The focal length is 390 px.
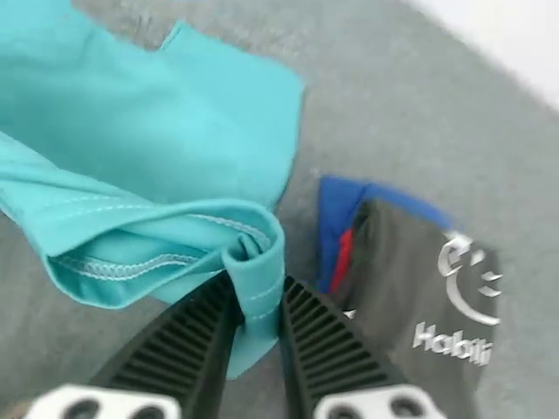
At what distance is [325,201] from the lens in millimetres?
352

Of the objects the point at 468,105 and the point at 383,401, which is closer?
the point at 383,401

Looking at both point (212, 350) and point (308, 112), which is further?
point (308, 112)

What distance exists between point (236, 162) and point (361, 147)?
0.431 ft

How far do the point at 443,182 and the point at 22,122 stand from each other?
38.5 centimetres

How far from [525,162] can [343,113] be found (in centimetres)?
25.9

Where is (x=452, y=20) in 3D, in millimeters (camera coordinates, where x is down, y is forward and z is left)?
(-229, 477, -198)

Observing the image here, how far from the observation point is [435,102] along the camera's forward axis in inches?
17.51

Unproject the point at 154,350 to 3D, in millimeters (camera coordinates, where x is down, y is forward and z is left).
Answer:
(32, 90, 30)

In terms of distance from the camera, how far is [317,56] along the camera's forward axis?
39.1 cm

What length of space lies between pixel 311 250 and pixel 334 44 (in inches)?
8.46

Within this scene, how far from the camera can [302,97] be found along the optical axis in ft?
1.23

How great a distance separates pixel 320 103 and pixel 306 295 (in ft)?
0.96

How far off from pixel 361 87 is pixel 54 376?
358 mm

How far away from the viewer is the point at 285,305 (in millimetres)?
113

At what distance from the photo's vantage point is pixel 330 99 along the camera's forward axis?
0.39 meters

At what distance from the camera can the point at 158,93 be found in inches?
12.46

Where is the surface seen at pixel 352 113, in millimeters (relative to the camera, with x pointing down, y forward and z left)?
(-96, 394, -64)

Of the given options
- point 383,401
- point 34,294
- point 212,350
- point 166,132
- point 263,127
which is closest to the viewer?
point 383,401

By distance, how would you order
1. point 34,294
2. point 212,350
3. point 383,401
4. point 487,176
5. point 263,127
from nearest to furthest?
point 383,401 < point 212,350 < point 34,294 < point 263,127 < point 487,176

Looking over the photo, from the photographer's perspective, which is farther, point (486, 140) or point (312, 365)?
point (486, 140)

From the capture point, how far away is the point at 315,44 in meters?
0.39

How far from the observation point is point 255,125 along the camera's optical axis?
348 mm
